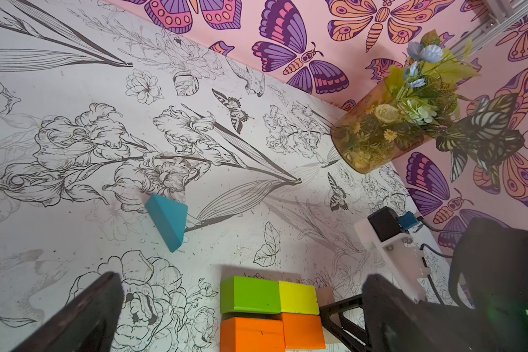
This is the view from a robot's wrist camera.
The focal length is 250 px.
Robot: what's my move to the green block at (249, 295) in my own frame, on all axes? 0.6 centimeters right / 16.2 centimeters down / 10.6 centimeters forward
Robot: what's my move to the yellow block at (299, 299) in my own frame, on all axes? 6.4 centimeters right / 19.6 centimeters down / 12.4 centimeters forward
